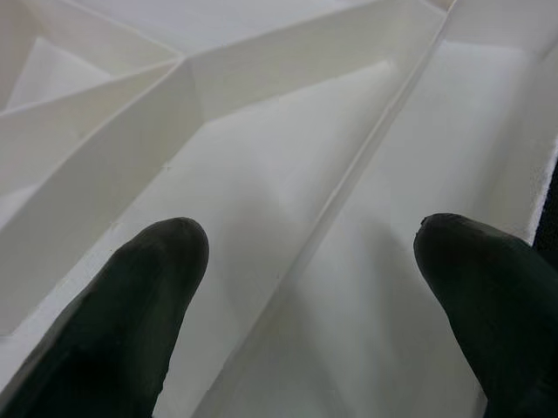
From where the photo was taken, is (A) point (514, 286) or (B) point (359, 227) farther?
(B) point (359, 227)

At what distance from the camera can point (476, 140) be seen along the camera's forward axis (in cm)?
16.8

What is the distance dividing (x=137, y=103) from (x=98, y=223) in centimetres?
5.0

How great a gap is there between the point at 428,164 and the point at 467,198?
23 mm

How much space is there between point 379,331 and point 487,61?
163 millimetres

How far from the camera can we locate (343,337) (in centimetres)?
12.1

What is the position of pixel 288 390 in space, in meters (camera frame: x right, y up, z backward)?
(0.001, -0.057, -0.112)

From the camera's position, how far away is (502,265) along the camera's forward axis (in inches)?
2.75

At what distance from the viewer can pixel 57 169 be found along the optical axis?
0.450 feet

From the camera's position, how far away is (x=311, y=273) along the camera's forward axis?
0.436ft

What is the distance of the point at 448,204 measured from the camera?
14.8cm

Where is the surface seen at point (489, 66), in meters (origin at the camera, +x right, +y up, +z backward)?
(0.111, 0.076, -0.193)

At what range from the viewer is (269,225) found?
0.148m

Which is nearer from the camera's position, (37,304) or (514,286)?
(514,286)

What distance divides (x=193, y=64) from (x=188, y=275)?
10.7 cm

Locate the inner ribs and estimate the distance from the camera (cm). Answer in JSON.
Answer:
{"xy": [261, 95], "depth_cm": 18.6}

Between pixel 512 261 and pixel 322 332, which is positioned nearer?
pixel 512 261

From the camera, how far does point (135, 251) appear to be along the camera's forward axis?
74mm
